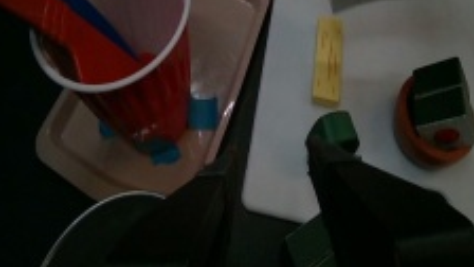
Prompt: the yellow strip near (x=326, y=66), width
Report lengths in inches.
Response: About 0.7 inches, judging by the image.

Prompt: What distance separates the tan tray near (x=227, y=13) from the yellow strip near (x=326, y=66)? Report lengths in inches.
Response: The distance is about 3.3 inches.

